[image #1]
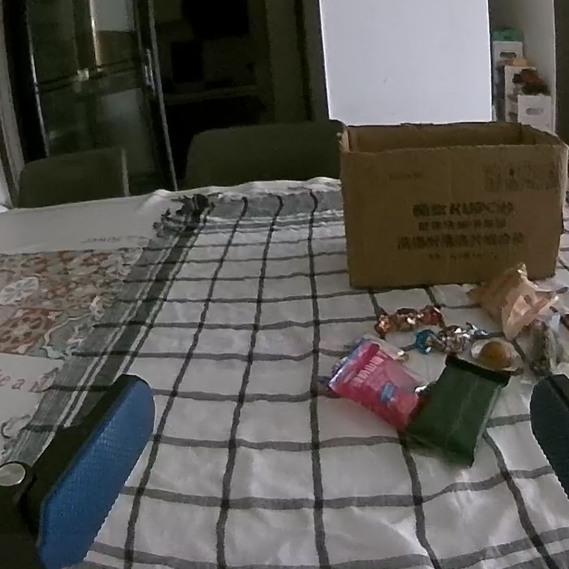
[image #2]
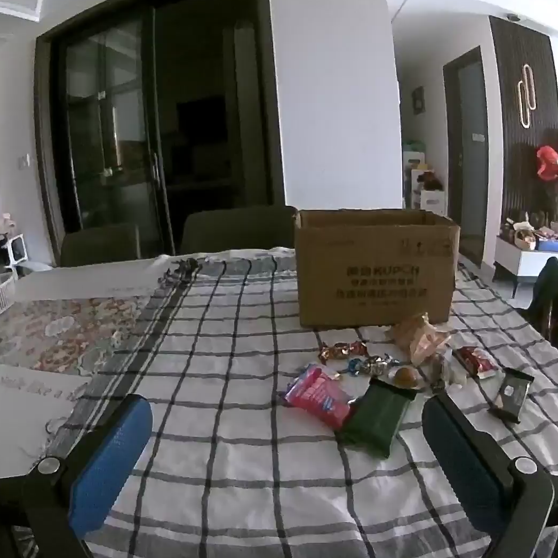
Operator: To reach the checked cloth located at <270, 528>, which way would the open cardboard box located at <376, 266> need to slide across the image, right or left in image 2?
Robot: Left.
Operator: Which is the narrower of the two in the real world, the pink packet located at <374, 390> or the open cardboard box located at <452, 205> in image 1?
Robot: The pink packet.
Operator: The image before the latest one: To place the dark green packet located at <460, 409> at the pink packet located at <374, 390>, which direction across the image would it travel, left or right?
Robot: Left.
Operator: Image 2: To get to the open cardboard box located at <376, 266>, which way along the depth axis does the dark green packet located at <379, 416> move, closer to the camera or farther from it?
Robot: Farther.
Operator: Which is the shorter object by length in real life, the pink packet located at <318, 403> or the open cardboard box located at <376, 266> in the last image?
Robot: The pink packet.
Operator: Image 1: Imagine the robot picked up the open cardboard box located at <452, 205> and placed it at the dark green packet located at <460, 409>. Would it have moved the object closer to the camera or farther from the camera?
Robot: Closer.
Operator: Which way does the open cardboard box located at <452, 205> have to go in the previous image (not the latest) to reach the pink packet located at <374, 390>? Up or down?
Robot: Down.
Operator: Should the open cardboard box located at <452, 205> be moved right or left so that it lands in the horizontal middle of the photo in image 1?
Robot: Left.
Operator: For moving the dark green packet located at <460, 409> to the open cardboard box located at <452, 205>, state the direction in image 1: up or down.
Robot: Up.
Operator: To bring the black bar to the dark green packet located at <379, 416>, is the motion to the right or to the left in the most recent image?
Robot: Left.
